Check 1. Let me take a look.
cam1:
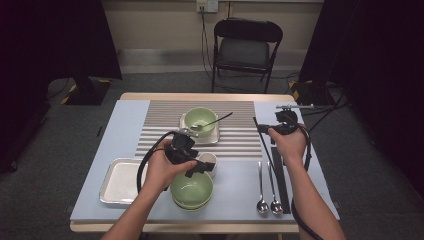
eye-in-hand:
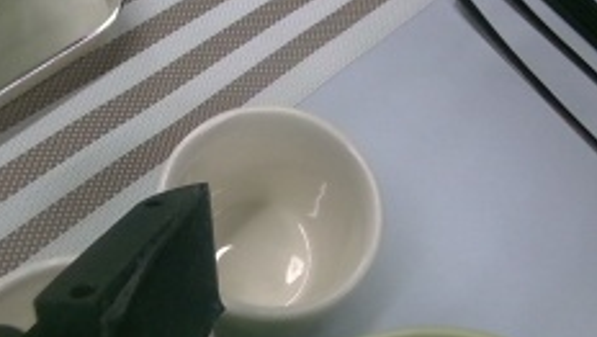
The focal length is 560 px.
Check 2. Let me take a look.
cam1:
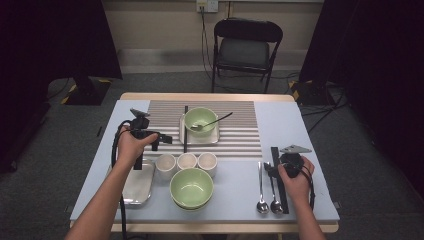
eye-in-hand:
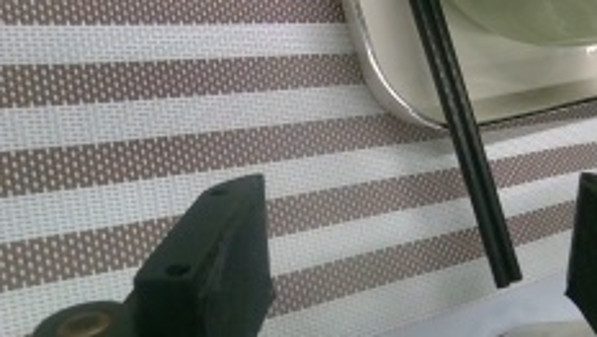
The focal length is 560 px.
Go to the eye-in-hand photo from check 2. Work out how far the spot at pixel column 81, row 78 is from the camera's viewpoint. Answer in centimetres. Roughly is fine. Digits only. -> 16
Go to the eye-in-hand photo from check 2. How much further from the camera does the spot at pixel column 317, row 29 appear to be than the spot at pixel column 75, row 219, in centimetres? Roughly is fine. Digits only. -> 4
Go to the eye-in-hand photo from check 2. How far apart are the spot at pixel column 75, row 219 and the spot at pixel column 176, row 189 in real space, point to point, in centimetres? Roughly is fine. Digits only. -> 3
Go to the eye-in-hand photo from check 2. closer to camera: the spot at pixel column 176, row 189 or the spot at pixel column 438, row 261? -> spot at pixel column 176, row 189
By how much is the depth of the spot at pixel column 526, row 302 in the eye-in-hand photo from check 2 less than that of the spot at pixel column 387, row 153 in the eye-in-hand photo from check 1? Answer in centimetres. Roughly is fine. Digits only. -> 5
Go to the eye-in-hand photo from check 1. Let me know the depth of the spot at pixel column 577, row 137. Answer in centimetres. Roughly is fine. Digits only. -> 27
